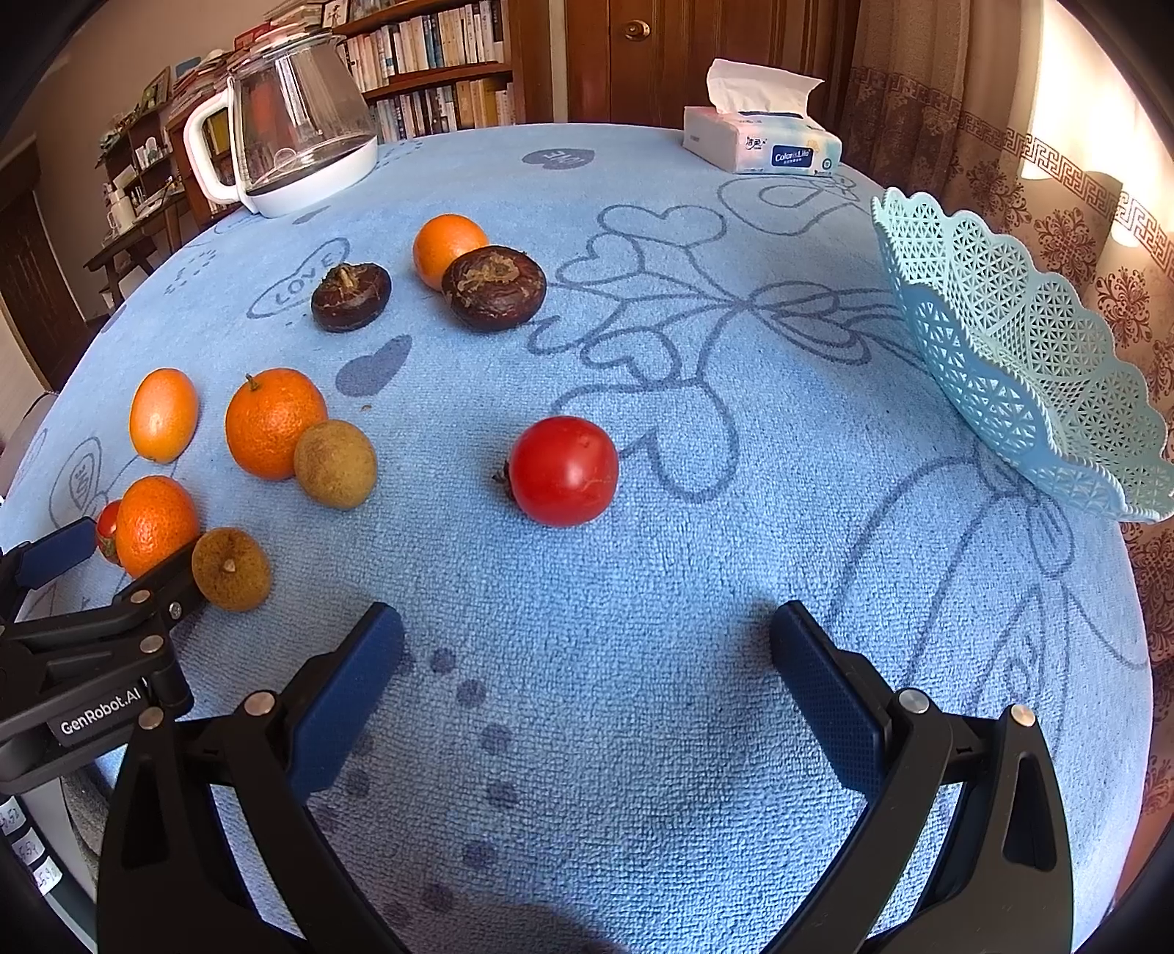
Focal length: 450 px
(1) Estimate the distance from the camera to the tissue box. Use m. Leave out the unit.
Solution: 0.277
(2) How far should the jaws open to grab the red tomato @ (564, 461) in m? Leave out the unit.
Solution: 0.028
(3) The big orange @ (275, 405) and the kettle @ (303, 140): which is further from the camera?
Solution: kettle
